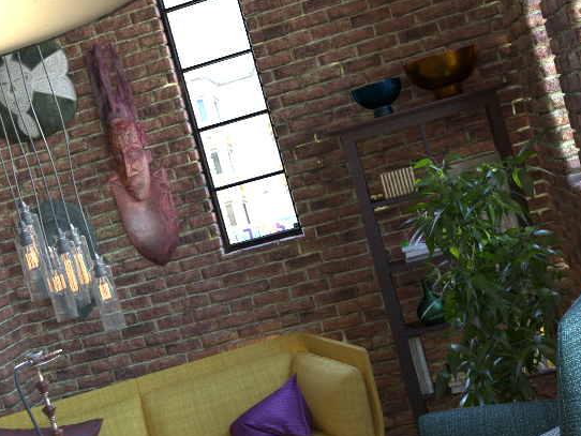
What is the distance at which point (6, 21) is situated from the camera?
3.85ft

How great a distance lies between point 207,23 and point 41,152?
42.0 inches

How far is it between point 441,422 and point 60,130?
2.54 m

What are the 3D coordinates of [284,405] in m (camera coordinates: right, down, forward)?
(-0.03, 0.84, 4.23)

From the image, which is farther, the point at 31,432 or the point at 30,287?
the point at 31,432

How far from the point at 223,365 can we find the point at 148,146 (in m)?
1.15

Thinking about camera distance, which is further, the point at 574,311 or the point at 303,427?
the point at 303,427

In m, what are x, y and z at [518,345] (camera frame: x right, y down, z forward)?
(0.87, 0.49, 3.71)

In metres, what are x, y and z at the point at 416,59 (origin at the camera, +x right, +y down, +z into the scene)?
(0.58, -0.74, 4.47)

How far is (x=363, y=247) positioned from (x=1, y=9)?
352 centimetres

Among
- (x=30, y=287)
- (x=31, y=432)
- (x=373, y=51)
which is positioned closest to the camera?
(x=30, y=287)

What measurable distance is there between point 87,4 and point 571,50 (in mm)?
2225

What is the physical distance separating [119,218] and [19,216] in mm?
1655

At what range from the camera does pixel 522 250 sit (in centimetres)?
367

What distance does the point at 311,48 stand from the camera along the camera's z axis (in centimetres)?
452

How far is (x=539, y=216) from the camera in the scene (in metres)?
4.49

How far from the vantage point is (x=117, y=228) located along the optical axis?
472cm

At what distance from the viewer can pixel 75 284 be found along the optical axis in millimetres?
3070

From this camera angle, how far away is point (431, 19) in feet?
14.6

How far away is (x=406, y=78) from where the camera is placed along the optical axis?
4483 mm

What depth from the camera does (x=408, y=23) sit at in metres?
4.45

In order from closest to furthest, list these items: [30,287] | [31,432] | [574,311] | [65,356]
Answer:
[574,311] → [30,287] → [31,432] → [65,356]
